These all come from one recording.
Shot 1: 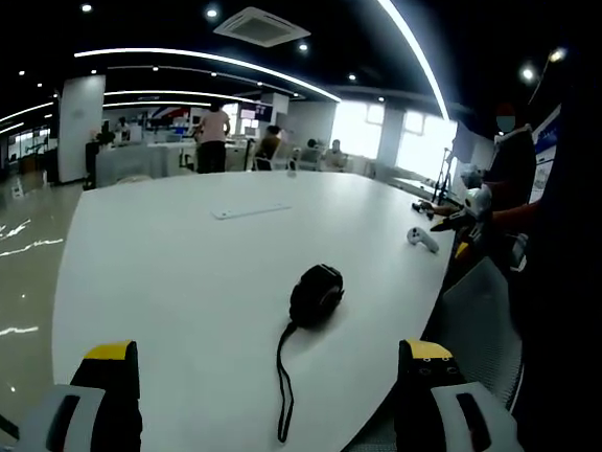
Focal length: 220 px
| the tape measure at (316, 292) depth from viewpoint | 0.296 m |
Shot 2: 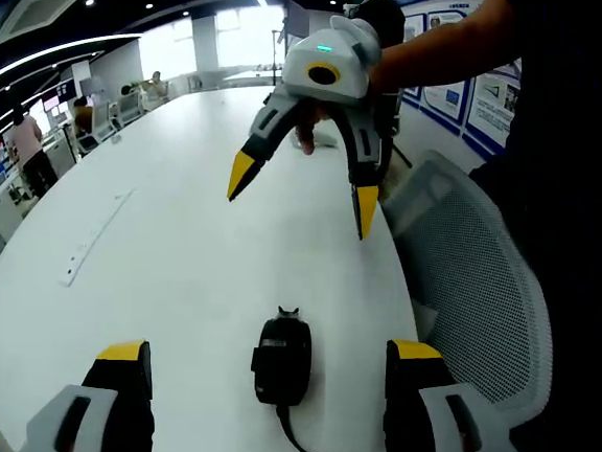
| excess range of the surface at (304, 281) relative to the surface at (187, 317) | 0.055 m |
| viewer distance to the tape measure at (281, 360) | 0.145 m |
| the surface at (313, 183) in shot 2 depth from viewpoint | 0.466 m |
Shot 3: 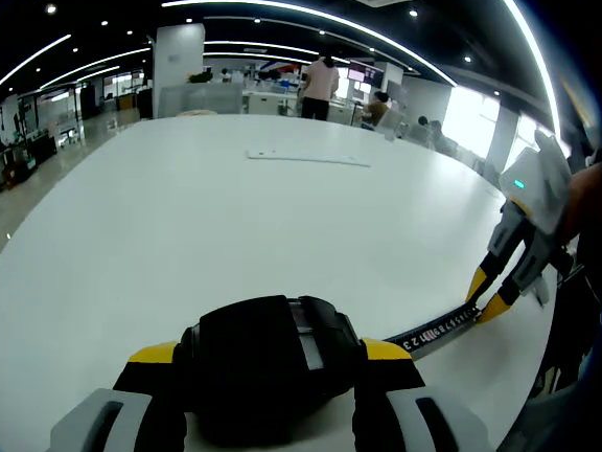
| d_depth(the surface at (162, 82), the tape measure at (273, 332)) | 3.578 m |
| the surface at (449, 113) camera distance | 4.315 m |
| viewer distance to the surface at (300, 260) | 0.219 m |
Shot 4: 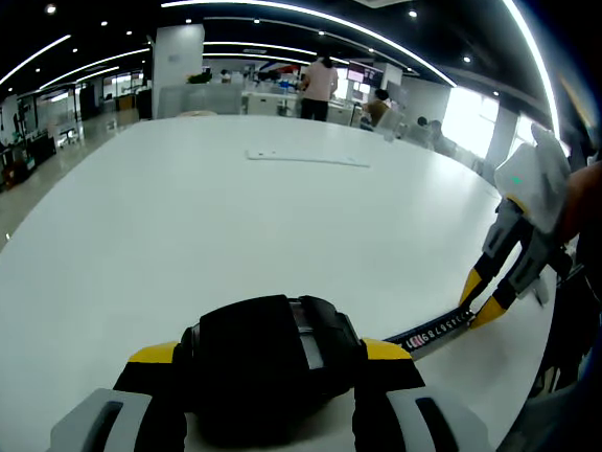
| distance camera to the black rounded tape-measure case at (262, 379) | 0.054 m |
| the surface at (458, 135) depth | 4.194 m |
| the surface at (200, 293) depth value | 0.164 m |
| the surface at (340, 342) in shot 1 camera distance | 0.295 m |
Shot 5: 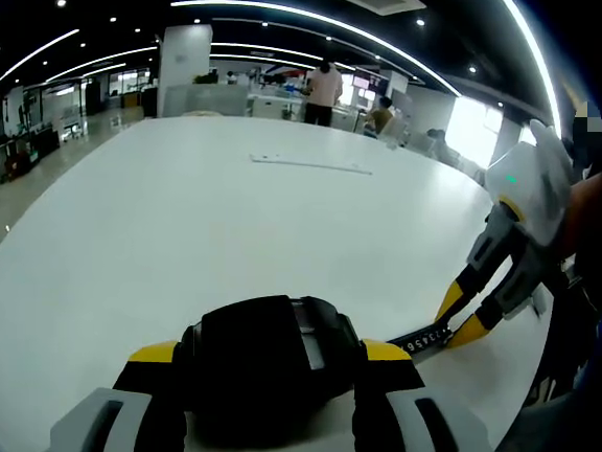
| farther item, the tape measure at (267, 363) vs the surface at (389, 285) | The surface at (389, 285) |
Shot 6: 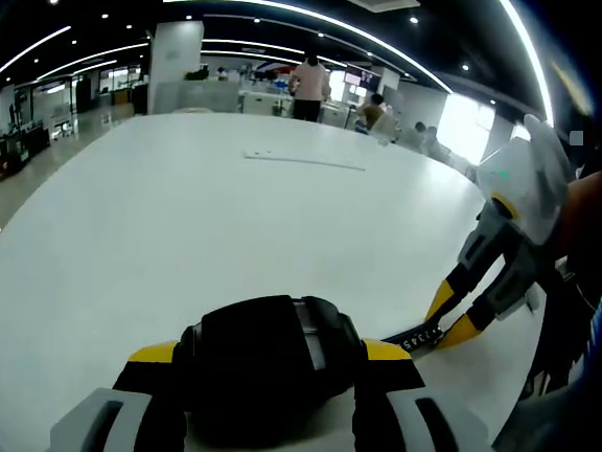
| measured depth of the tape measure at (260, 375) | 0.057 m |
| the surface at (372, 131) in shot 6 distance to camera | 2.753 m |
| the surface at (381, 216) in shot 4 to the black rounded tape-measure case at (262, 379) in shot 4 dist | 0.312 m |
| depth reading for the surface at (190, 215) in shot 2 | 0.374 m |
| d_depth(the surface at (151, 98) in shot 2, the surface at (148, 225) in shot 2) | 2.506 m |
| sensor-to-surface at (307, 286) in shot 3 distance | 0.193 m |
